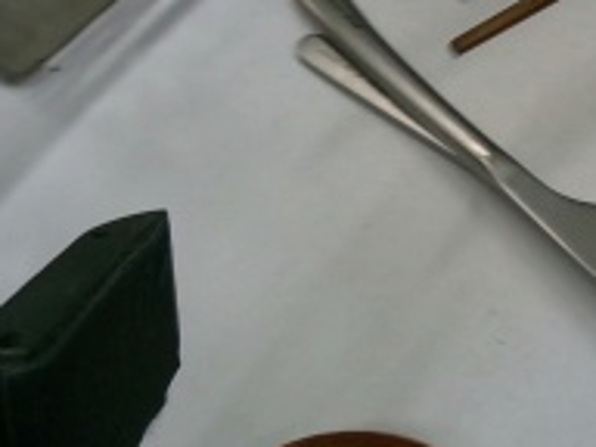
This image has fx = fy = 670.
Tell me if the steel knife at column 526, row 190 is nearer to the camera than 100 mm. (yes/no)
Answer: no
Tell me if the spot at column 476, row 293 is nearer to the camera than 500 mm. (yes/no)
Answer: yes
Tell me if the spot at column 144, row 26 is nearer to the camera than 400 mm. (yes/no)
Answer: yes
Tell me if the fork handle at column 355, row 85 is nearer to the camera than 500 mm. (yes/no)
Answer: yes
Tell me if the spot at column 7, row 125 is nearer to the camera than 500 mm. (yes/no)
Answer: yes
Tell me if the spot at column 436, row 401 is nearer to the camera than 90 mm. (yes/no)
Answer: no
